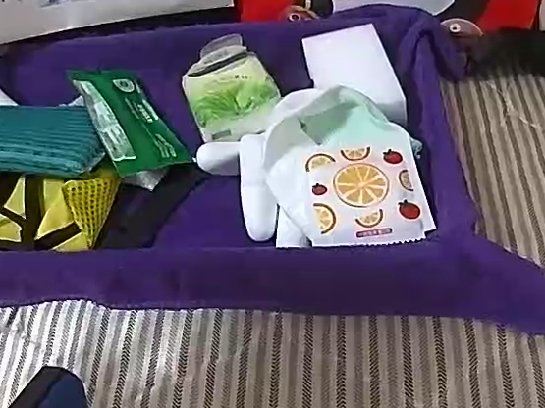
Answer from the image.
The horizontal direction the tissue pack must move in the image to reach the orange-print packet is right.
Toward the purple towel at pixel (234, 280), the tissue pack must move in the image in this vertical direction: down.
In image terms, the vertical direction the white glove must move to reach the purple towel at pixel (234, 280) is down.
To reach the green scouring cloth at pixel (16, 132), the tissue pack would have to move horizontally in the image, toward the left.
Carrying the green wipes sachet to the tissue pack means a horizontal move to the right in the frame.
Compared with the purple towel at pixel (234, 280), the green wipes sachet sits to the left in the photo.
